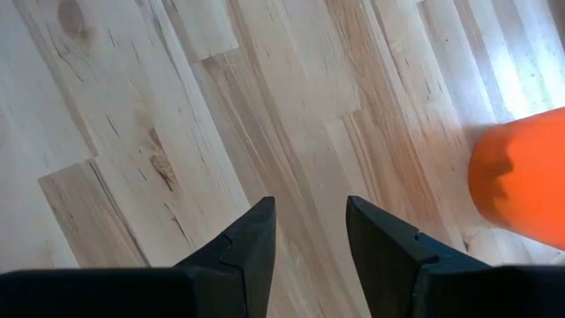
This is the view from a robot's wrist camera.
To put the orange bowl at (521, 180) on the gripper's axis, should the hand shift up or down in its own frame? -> down
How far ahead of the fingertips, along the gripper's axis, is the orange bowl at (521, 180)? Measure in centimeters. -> 11.5
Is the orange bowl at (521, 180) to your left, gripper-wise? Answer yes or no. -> no
